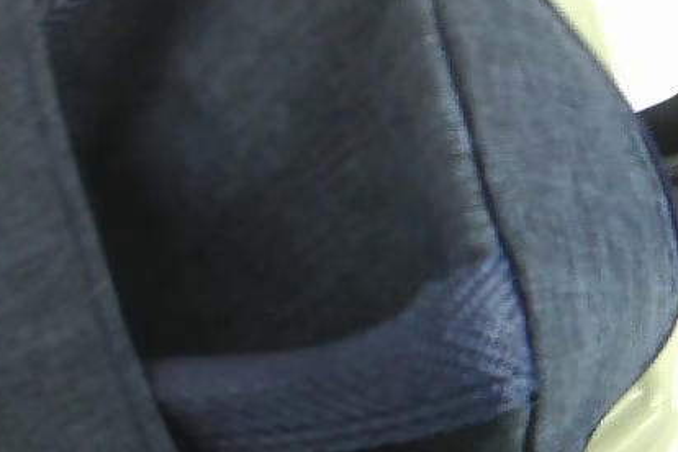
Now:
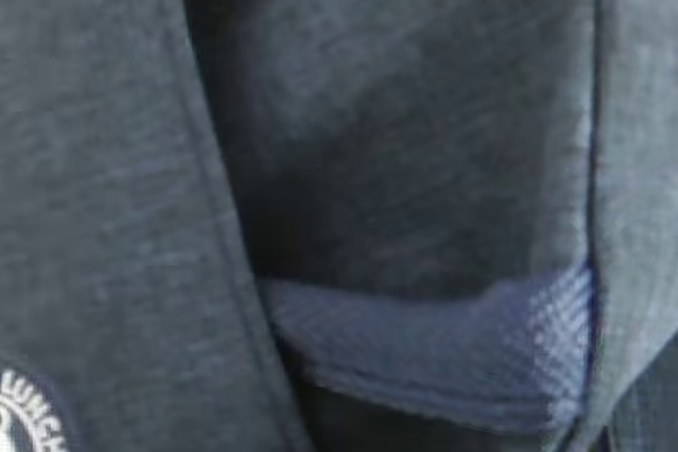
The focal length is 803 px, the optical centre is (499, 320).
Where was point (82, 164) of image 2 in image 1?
out of view
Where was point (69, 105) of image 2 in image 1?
out of view
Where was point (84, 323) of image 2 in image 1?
out of view
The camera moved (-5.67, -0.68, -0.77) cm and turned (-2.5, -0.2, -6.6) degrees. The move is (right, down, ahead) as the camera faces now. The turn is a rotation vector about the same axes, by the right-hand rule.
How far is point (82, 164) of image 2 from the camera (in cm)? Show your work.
Same point in image 1: out of view, so can't triangulate
Depth ≈ 11.7 cm
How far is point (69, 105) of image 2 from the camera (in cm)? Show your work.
Same point in image 1: out of view, so can't triangulate
Depth ≈ 11.7 cm
